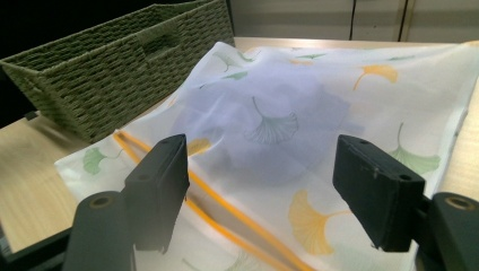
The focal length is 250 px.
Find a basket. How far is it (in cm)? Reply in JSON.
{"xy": [97, 76], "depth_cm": 36.5}
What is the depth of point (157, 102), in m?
0.453
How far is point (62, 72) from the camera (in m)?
0.330
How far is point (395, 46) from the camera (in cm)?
43.7
